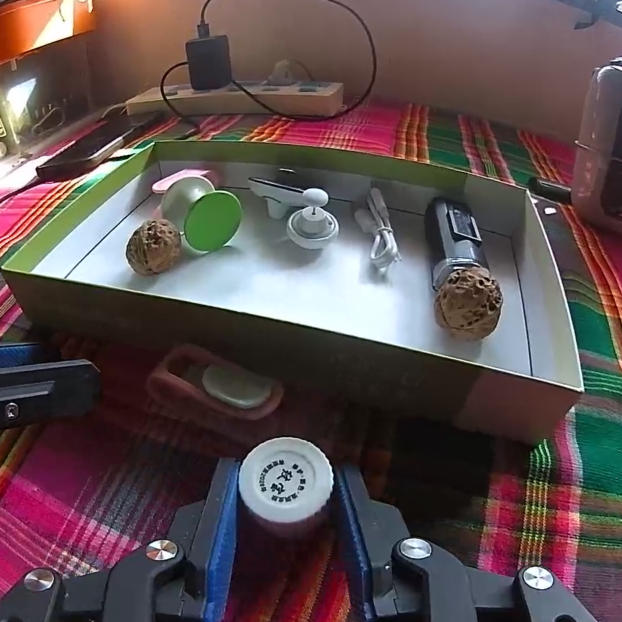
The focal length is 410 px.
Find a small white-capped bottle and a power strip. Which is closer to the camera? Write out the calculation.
Small white-capped bottle: pixel (286, 479), depth ≈ 11.0 cm
Power strip: pixel (239, 99), depth ≈ 37.3 cm
Comparison: 11.0 < 37.3
Closer: small white-capped bottle
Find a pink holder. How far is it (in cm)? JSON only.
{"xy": [219, 385], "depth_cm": 12.8}
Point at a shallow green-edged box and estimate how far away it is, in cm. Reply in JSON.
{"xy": [286, 329], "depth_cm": 12.6}
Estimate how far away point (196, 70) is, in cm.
37.5
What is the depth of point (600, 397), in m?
0.140
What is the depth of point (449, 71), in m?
0.372
